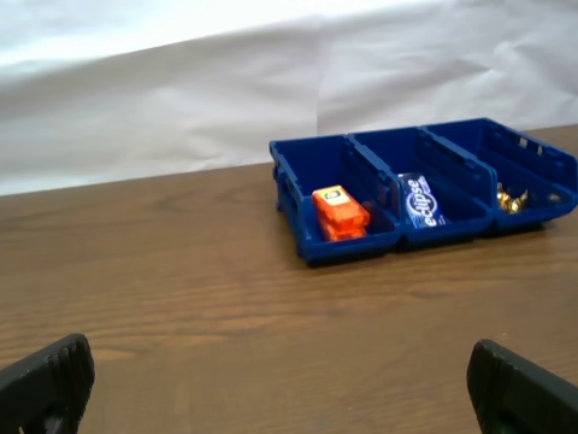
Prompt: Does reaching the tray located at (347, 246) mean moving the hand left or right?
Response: Right

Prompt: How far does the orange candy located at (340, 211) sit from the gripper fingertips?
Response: 315 mm

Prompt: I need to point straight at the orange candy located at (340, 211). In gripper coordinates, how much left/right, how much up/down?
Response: Right 50 mm, down 99 mm

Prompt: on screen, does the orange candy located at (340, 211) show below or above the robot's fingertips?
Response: Above

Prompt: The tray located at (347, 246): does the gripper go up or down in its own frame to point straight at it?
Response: Down

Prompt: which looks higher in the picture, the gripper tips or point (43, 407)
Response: The gripper tips

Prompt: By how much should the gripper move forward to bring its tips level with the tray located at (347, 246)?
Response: 261 mm

